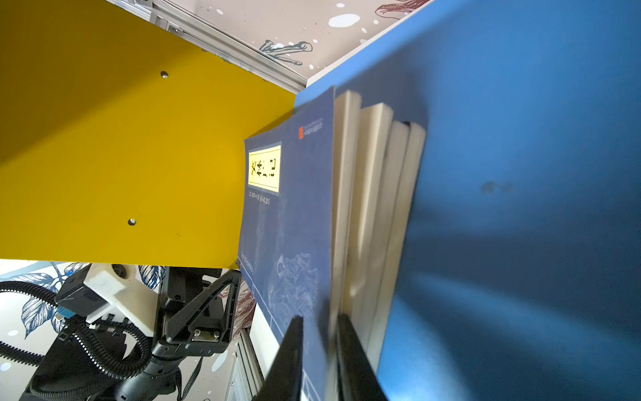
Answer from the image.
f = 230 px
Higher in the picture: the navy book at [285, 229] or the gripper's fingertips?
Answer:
The navy book at [285, 229].
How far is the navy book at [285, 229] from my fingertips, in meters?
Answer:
0.053 m.
